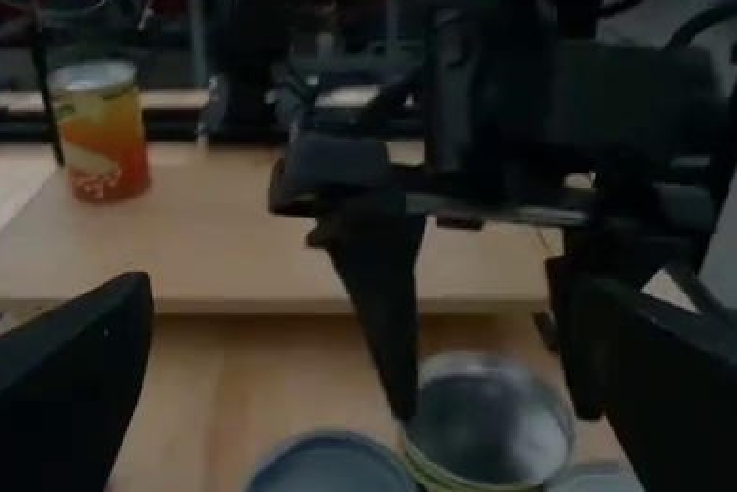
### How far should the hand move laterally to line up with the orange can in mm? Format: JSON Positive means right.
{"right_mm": -177}

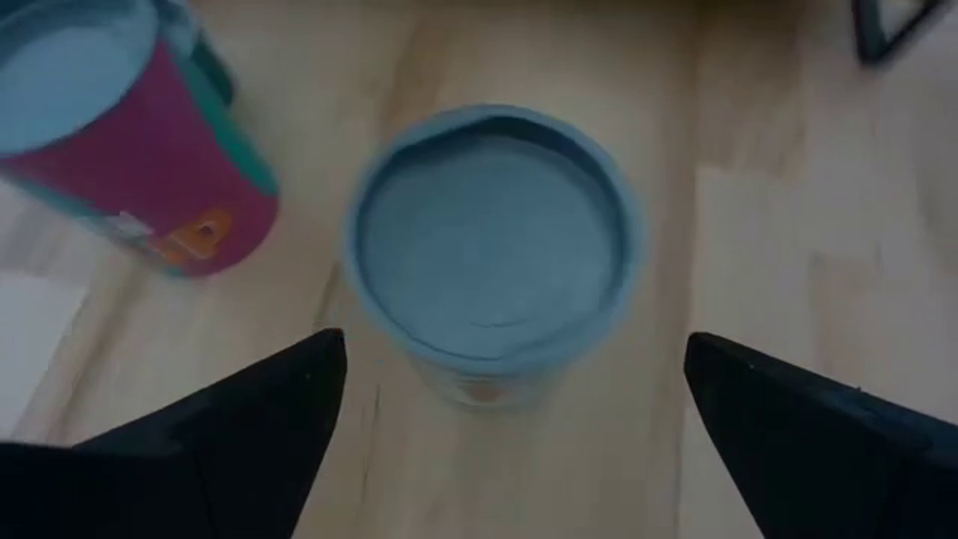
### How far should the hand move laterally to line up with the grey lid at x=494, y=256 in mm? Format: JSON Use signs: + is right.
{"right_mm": -7}

